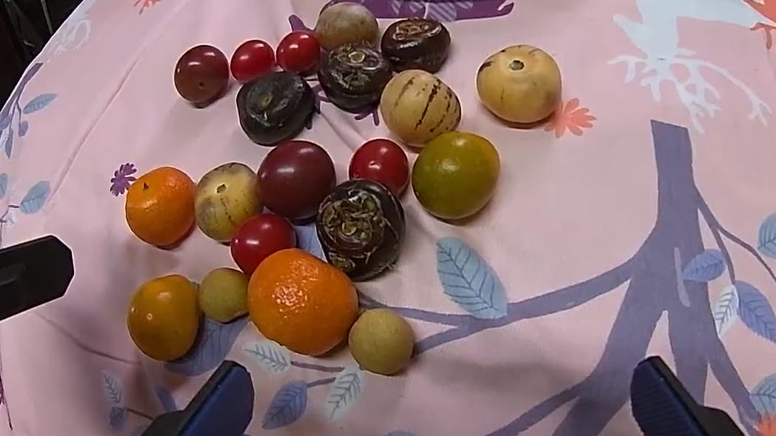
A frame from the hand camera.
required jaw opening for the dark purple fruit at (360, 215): 39 mm
